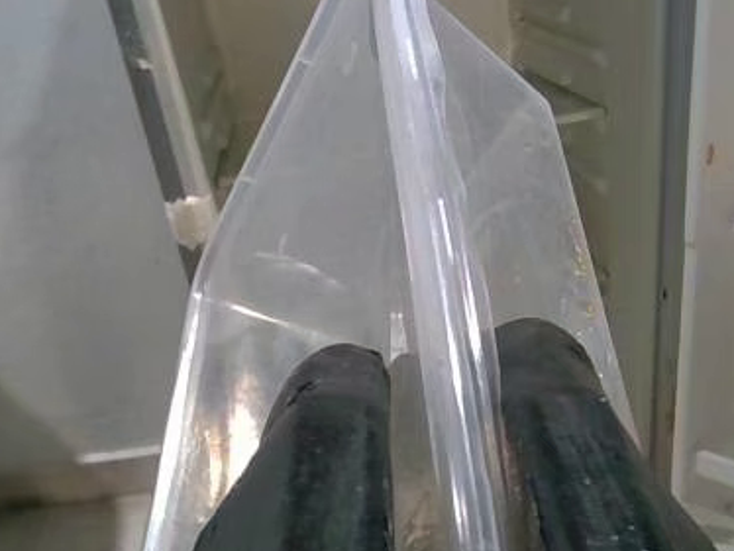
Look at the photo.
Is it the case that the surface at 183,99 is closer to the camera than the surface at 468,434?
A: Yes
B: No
B
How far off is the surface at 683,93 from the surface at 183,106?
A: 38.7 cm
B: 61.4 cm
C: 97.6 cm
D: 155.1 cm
A
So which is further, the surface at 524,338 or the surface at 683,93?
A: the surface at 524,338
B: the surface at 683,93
B
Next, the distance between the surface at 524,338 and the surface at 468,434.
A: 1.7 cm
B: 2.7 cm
A
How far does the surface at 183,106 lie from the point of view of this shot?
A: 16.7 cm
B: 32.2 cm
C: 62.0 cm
C
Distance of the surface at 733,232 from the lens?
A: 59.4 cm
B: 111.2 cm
A
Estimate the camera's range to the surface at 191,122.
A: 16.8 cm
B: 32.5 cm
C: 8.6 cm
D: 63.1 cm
D
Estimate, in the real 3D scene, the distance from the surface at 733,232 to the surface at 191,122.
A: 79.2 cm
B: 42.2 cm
B
